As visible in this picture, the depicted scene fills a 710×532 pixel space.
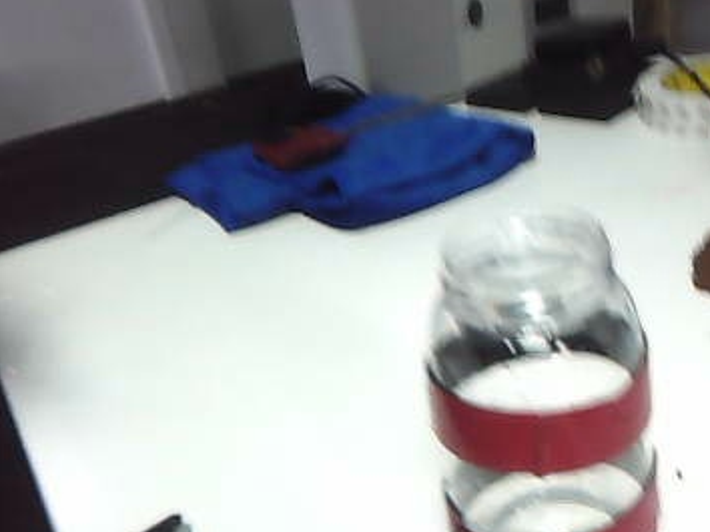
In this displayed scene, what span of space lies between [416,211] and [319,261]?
8.1 cm

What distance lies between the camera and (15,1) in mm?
3561

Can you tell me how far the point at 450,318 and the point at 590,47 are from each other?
54.8cm

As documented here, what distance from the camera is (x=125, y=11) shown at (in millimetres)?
3696

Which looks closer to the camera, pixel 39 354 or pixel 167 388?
pixel 167 388

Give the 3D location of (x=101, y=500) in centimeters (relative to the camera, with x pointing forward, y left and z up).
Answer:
(39.1, 10.4, -9.8)

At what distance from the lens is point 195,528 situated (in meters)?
0.359

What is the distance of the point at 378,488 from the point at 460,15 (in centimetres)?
166.8

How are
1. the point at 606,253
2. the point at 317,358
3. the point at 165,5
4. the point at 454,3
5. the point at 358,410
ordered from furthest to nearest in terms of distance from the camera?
the point at 165,5 > the point at 454,3 > the point at 317,358 > the point at 358,410 > the point at 606,253

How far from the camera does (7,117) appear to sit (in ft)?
12.176

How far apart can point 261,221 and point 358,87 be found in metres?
1.773

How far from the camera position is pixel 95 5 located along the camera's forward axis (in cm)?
365.1

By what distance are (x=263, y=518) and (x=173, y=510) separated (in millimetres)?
40

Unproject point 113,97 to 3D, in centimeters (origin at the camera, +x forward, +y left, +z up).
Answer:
(380.7, 95.3, 66.9)

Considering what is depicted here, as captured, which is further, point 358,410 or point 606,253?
point 358,410

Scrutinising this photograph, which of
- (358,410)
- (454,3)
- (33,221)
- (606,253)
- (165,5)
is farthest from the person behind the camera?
(165,5)

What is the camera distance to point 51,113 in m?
3.760

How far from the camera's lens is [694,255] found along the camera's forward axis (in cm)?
47.7

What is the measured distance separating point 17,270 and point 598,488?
0.498 metres

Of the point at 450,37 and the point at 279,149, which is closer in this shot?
the point at 279,149

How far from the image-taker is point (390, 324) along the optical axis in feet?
1.547

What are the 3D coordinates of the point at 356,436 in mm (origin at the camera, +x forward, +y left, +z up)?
(391, 0, -73)

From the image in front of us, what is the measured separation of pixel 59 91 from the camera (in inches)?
147.00
